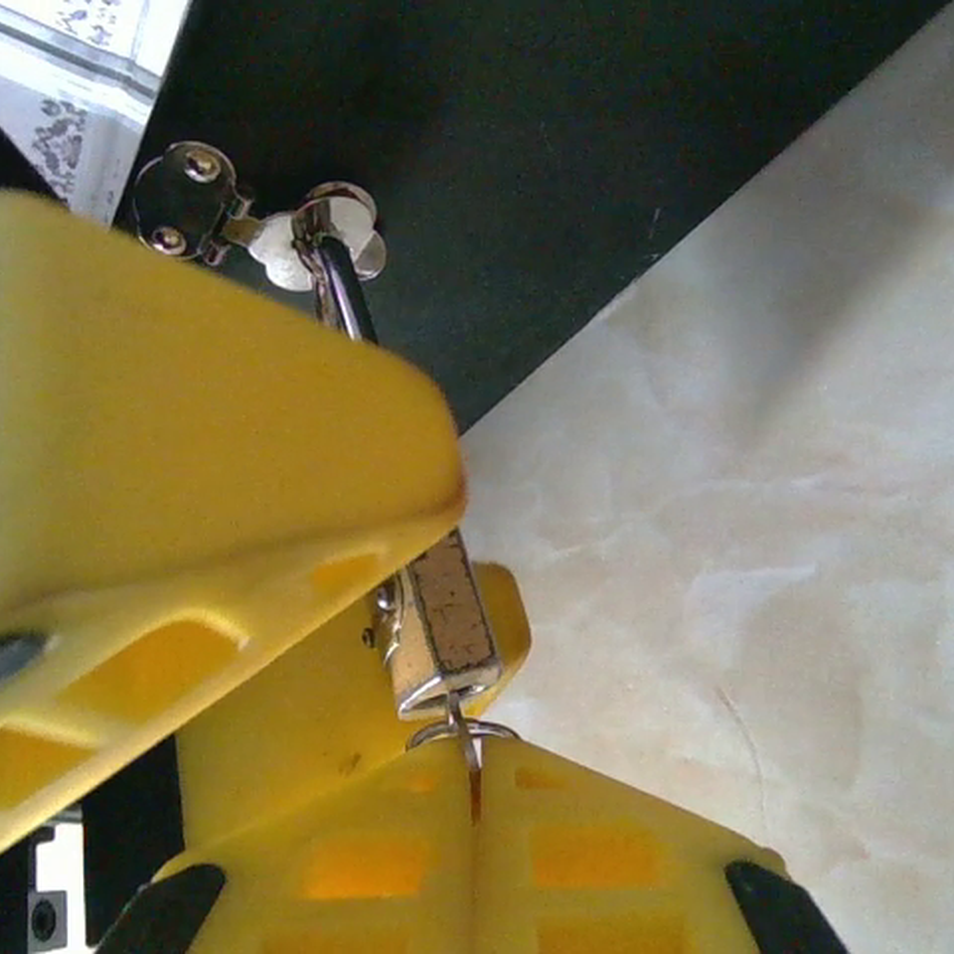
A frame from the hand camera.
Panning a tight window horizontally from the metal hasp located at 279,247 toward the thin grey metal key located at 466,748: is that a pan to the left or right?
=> right
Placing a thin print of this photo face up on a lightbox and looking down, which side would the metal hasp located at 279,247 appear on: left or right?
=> left
